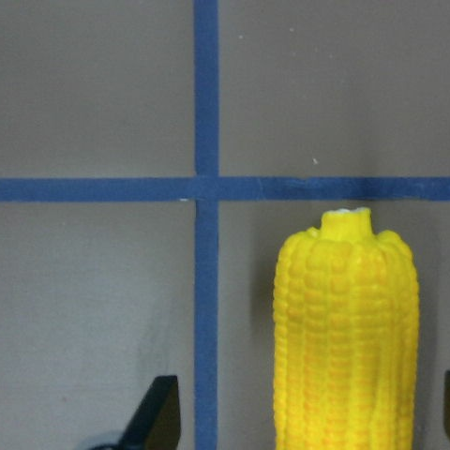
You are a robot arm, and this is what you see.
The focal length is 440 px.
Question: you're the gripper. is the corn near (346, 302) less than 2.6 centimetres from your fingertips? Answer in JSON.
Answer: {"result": false}

